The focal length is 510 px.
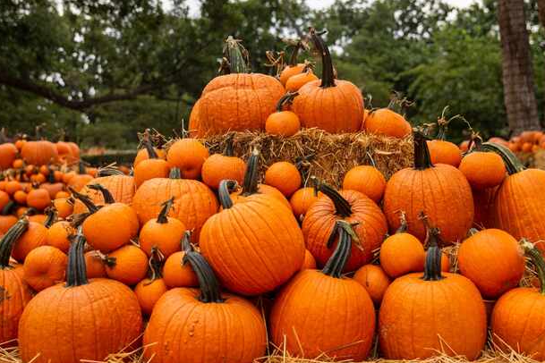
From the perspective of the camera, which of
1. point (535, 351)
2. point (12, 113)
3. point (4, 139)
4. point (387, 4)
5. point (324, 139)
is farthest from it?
point (387, 4)

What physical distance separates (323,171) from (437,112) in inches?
668

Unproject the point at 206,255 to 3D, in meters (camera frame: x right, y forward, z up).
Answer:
(-0.29, 2.20, -0.32)

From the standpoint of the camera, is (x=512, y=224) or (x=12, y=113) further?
(x=12, y=113)

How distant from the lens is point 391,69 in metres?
26.7

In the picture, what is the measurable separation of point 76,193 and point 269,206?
0.96 meters

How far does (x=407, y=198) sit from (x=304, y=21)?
28956mm

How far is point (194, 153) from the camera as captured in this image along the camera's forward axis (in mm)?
2885

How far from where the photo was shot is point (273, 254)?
2149 millimetres

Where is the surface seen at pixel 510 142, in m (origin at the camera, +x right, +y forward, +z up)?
(4.52, 9.61, 0.74)

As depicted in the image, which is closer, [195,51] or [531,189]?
[531,189]

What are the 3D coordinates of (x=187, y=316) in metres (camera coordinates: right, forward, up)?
(-0.34, 2.01, -0.54)

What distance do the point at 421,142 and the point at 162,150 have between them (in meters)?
1.70

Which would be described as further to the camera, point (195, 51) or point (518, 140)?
point (195, 51)

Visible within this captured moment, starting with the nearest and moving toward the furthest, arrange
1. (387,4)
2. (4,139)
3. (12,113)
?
(4,139) < (12,113) < (387,4)

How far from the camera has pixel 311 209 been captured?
261 centimetres

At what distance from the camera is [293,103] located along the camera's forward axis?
3.38 meters

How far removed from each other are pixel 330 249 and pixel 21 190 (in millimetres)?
5784

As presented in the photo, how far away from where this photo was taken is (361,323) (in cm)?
214

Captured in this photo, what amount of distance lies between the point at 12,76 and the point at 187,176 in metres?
10.3

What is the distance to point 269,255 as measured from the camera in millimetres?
2143

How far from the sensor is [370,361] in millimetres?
2150

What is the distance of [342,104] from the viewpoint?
3273mm
